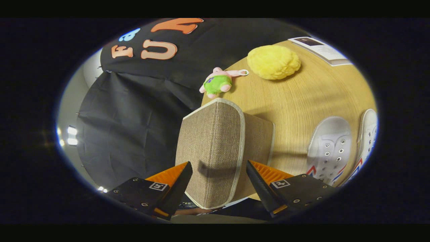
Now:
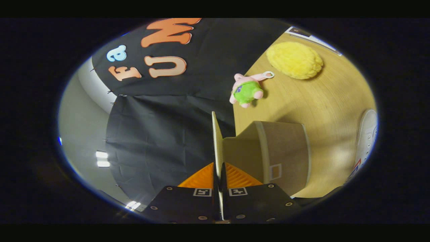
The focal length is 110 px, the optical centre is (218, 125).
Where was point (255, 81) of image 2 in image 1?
[228, 76]
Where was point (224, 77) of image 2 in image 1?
[207, 69]
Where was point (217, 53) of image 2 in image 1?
[205, 45]
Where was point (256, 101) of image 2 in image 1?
[223, 93]
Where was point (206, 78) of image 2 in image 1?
[186, 66]
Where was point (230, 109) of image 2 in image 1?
[200, 98]
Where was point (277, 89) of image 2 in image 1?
[245, 86]
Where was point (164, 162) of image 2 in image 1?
[126, 142]
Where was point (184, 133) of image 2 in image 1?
[150, 116]
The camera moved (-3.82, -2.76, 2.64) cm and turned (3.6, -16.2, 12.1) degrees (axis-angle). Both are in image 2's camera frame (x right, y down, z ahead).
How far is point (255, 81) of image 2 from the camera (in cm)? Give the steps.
In image 1: (228, 76)
Lens distortion: too large to triangulate
Depth by eye ≈ 39.0 cm
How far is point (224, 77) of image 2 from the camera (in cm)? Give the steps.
In image 1: (207, 69)
Lens distortion: too large to triangulate
Depth by eye ≈ 78.4 cm
